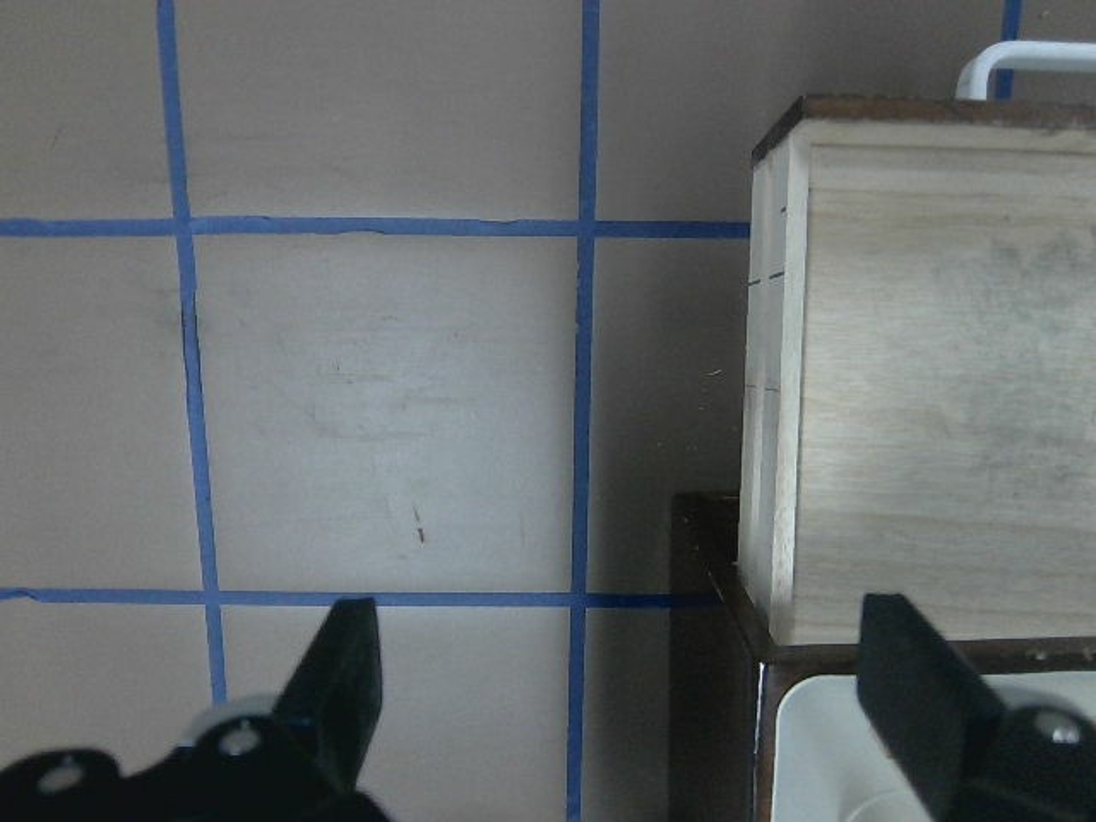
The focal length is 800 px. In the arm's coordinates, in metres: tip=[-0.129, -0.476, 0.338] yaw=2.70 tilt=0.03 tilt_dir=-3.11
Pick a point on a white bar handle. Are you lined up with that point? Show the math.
White bar handle: at (1033, 55)
Going straight down, the gripper lands at: (579, 365)
Gap right in the image ≈ 0.189 m
Gap up in the image ≈ 0.146 m
Image right, in the arm's axes = (cos(yaw), sin(yaw)) = (cos(2.70), sin(2.70)) = (-0.904, 0.427)
Image up, in the arm's axes = (-sin(yaw), cos(yaw)) = (-0.427, -0.904)
Move = gap right × image right + gap up × image up = 0.189 × (-0.904, 0.427) + 0.146 × (-0.427, -0.904) = (-0.233, -0.051) m
Goal = tip + move = (-0.129, -0.476) + (-0.233, -0.051) = (-0.362, -0.527) m
Distance to move = √((-0.233)² + (-0.051)²) = 0.239 m
Lined up (within 0.02 m)? 0.239 ≥ 0.02, so no
